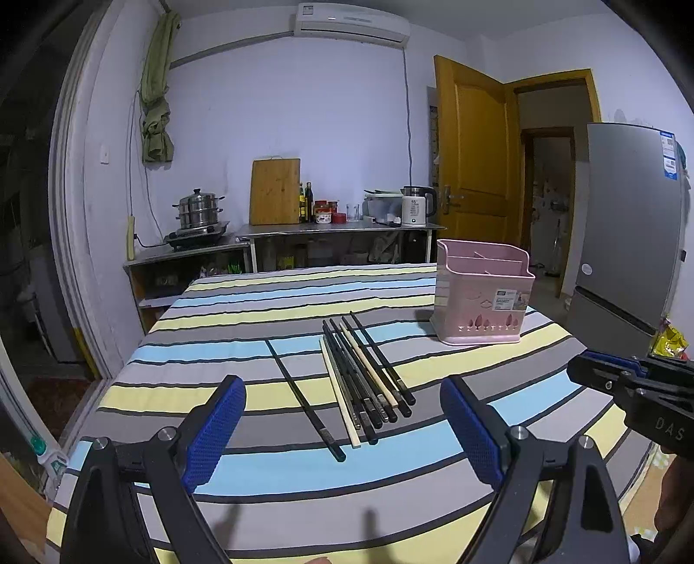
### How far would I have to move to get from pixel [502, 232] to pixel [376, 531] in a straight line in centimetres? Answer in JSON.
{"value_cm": 211.3}

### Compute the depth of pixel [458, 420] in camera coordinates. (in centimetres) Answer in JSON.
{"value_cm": 8.5}

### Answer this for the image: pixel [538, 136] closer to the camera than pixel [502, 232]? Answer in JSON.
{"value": false}

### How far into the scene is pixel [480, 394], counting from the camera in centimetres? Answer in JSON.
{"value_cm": 26.4}

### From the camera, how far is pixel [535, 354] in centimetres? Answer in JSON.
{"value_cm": 32.2}

